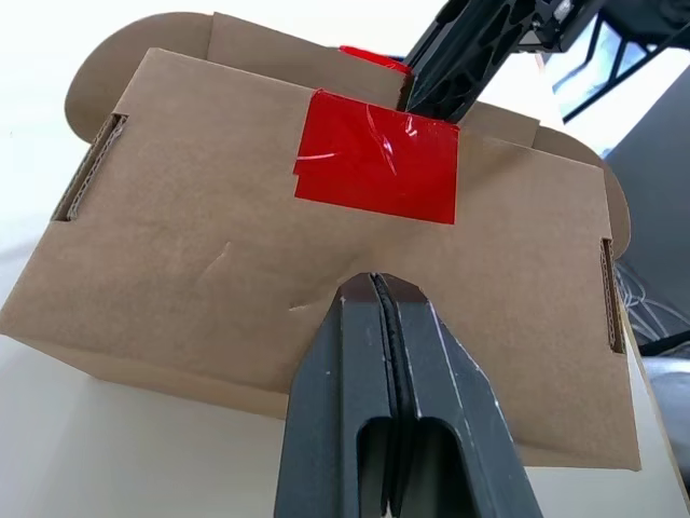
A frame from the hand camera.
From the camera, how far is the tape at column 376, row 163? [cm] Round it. About 12 cm from the camera.
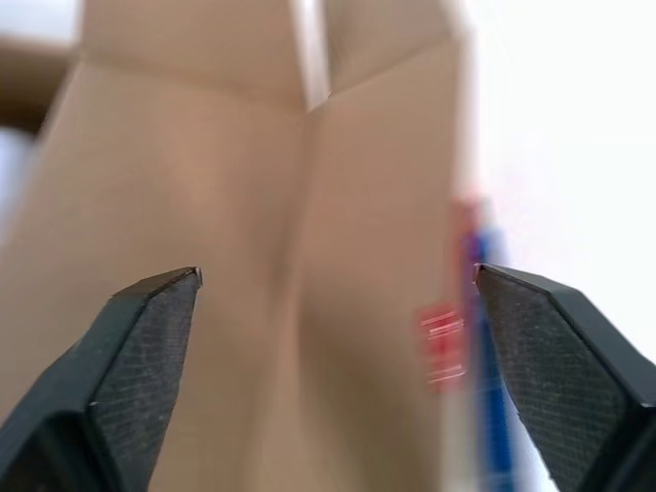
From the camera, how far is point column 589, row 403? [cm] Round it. About 6 cm from the camera.
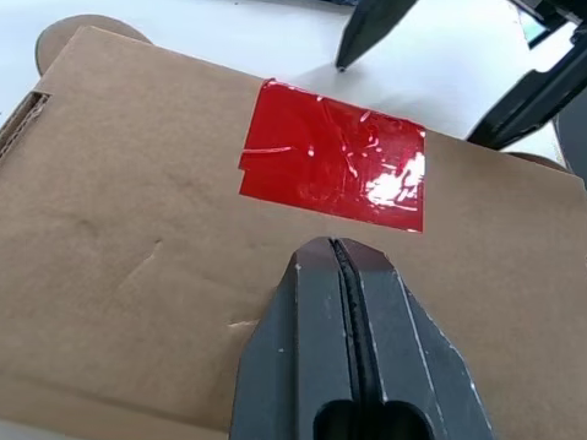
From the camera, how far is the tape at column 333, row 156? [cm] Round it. About 13 cm from the camera.
